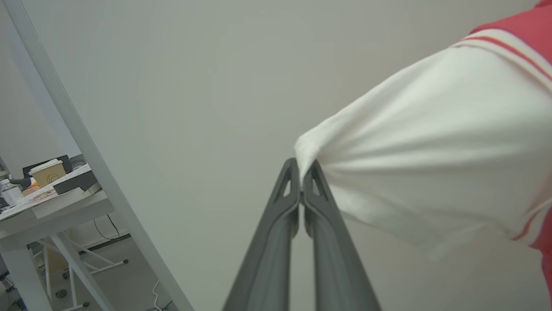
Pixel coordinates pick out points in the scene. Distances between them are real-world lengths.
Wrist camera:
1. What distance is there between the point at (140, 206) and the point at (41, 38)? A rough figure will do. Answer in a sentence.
A straight line from the point at (140, 206) to the point at (41, 38) would be 247 mm long.
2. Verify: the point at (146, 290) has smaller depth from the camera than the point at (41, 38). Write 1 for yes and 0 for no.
0
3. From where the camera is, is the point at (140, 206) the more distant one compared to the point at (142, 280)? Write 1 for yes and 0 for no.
0
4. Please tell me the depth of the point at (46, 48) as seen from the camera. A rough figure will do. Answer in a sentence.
Looking through the camera, the point at (46, 48) is about 303 mm away.
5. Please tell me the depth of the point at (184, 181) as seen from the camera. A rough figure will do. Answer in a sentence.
In this image, the depth of the point at (184, 181) is roughly 372 mm.
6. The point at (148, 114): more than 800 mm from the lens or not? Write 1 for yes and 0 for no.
0
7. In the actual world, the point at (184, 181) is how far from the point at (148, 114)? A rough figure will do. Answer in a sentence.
The distance separating the point at (184, 181) and the point at (148, 114) is roughly 108 mm.
